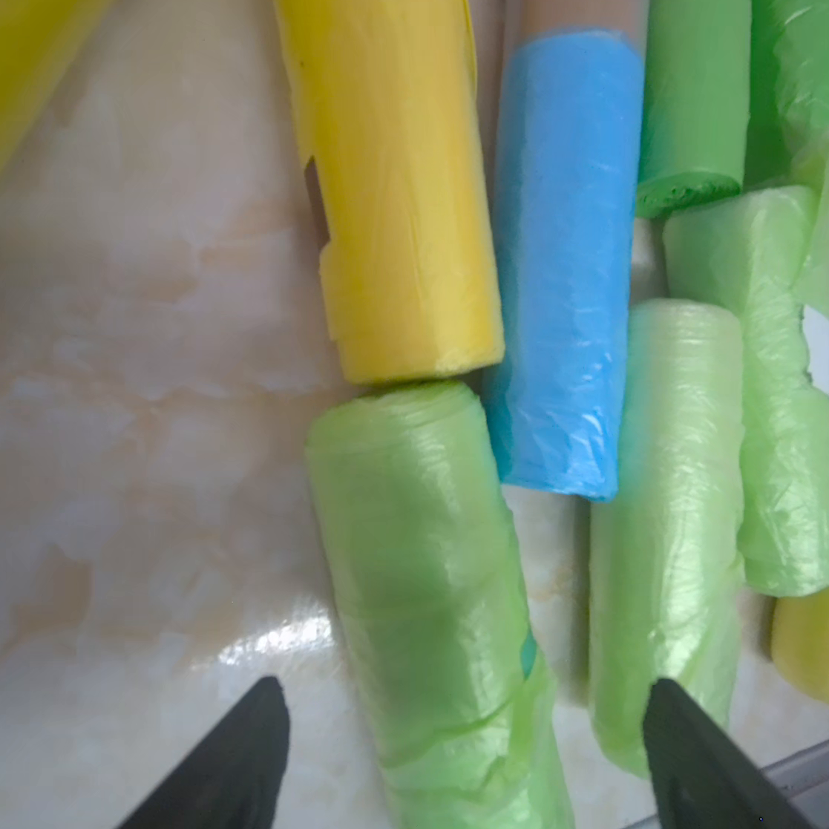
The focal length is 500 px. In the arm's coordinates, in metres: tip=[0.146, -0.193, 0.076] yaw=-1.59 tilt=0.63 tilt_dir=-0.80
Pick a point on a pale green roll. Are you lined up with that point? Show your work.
Pale green roll: pixel (425, 533)
Going straight down, the gripper lands at: (412, 642)
Gap right in the picture: about 0.003 m
Gap up in the picture: about 0.025 m
Picture right, in the arm's axes = (cos(yaw), sin(yaw)) = (cos(-1.59), sin(-1.59)) = (-0.019, -1.000)
Picture up, in the arm's axes = (-sin(yaw), cos(yaw)) = (1.000, -0.019)
Move = gap right * picture right + gap up * picture up = 0.003 * (-0.019, -1.000) + 0.025 * (1.000, -0.019) = (0.025, -0.003) m
Target = tip + move = (0.146, -0.193) + (0.025, -0.003) = (0.171, -0.196) m
Length of the move = sqrt(0.025^2 + (-0.003)^2) = 0.025 m
Lined up (within 0.02 m)? 0.025 >= 0.02, so no
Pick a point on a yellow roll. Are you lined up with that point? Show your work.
Yellow roll: pixel (400, 177)
Going straight down, the gripper lands at: (412, 642)
Gap right in the picture: about -0.003 m
Gap up in the picture: about 0.103 m
Picture right, in the arm's axes = (cos(yaw), sin(yaw)) = (cos(-1.59), sin(-1.59)) = (-0.019, -1.000)
Picture up, in the arm's axes = (-sin(yaw), cos(yaw)) = (1.000, -0.019)
Move = gap right * picture right + gap up * picture up = -0.003 * (-0.019, -1.000) + 0.103 * (1.000, -0.019) = (0.103, 0.001) m
Target = tip + move = (0.146, -0.193) + (0.103, 0.001) = (0.249, -0.192) m
Length of the move = sqrt(0.103^2 + 0.001^2) = 0.103 m
Lined up (within 0.02 m)? 0.103 >= 0.02, so no
